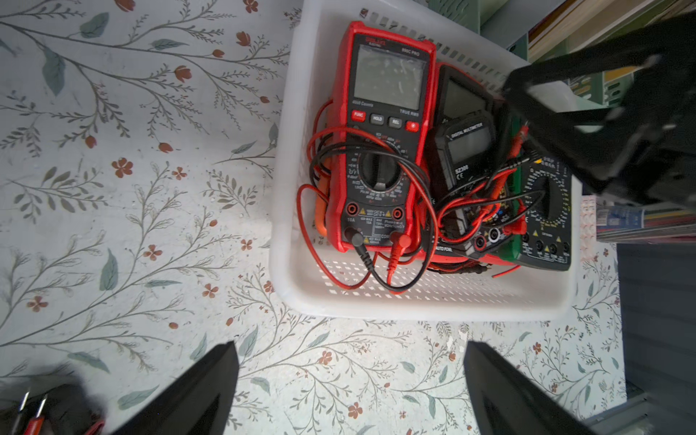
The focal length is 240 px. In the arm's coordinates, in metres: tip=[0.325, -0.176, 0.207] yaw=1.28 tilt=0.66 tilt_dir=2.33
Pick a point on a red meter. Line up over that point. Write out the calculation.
Red meter: pixel (385, 83)
Where the gripper would land: (305, 303)
Error right in the picture ~ 0.062 m
Error up in the picture ~ 0.160 m
Picture right, in the arm's axes = (cos(yaw), sin(yaw)) = (cos(1.28), sin(1.28)) = (0.287, 0.958)
Picture up, in the arm's axes = (-sin(yaw), cos(yaw)) = (-0.958, 0.287)
Move = error right * picture right + error up * picture up = 0.062 * (0.287, 0.958) + 0.160 * (-0.958, 0.287) = (-0.135, 0.105) m
New position = tip + move = (0.325, -0.176) + (-0.135, 0.105) = (0.190, -0.071) m
Distance to move = sqrt((-0.135)**2 + 0.105**2) = 0.171 m
Lined up already (within 0.02 m)? 0.171 >= 0.02, so no
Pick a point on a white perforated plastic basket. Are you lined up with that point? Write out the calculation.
White perforated plastic basket: pixel (527, 295)
Where the gripper would land: (305, 303)
Error right in the picture ~ 0.276 m
Error up in the picture ~ -0.021 m (as if seen from straight overhead; perspective puts the point's pixel above the landing spot)
Picture right, in the arm's axes = (cos(yaw), sin(yaw)) = (cos(1.28), sin(1.28)) = (0.287, 0.958)
Picture up, in the arm's axes = (-sin(yaw), cos(yaw)) = (-0.958, 0.287)
Move = error right * picture right + error up * picture up = 0.276 * (0.287, 0.958) + (-0.021) * (-0.958, 0.287) = (0.099, 0.258) m
New position = tip + move = (0.325, -0.176) + (0.099, 0.258) = (0.424, 0.082) m
Distance to move = sqrt(0.099**2 + 0.258**2) = 0.276 m
Lined up (within 0.02 m)? 0.276 >= 0.02, so no
